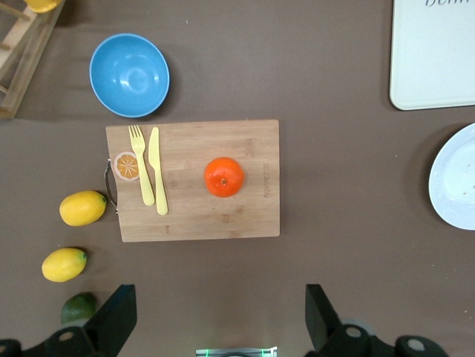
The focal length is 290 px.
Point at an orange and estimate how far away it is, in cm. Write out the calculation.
Position in the image: (225, 175)
Opposite edges: (204, 177), (244, 177)
Apparent span = 244 - 204 = 40 px
True span: about 7.3 cm
Depth = focal length * true span / apparent span = 290 * 7.3 / 40 = 52.9 cm
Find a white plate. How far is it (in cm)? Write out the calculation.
Position in the image: (453, 172)
Opposite edges: (451, 137), (451, 224)
Apparent span = 224 - 137 = 87 px
True span: about 18.1 cm
Depth = focal length * true span / apparent span = 290 * 18.1 / 87 = 60.3 cm
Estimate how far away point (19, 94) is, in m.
0.528
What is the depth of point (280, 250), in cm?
62.2
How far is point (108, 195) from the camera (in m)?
0.584
